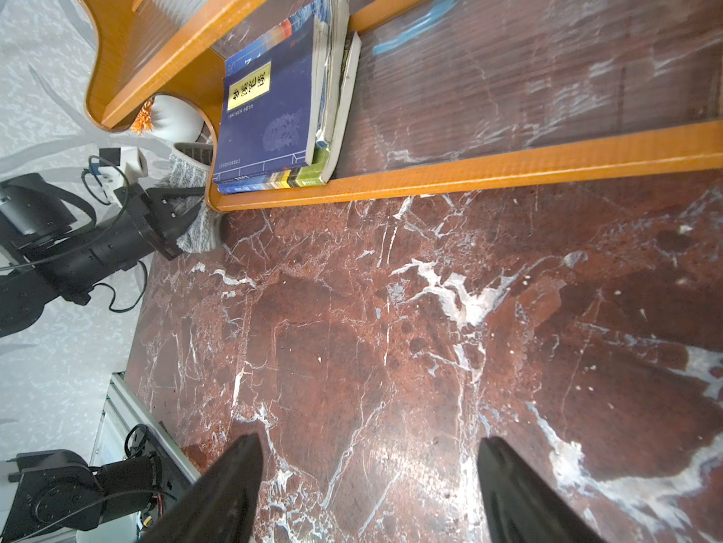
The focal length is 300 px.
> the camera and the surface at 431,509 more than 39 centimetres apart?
No
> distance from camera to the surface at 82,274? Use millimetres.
378 millimetres
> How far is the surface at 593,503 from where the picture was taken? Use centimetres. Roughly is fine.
16 centimetres
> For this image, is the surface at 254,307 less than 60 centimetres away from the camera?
Yes
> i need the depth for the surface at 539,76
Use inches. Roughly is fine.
8 inches
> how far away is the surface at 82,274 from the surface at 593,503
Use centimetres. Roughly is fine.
52 centimetres
